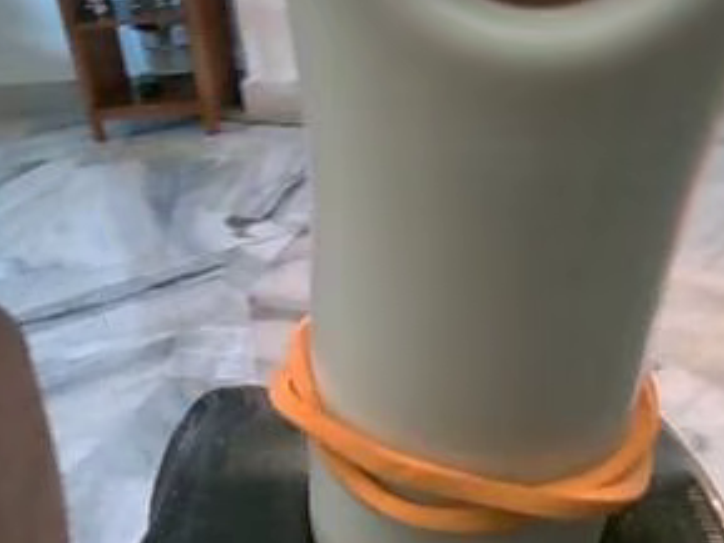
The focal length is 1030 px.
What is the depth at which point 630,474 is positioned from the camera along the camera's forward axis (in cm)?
6.4

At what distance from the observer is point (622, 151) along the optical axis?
0.079 metres

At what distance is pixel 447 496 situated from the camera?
0.059 m

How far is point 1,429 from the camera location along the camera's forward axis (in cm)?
84.3

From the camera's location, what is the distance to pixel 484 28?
0.239 ft

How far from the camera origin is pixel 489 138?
7.6 centimetres

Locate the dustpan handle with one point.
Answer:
(479,271)

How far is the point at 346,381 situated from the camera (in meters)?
0.060
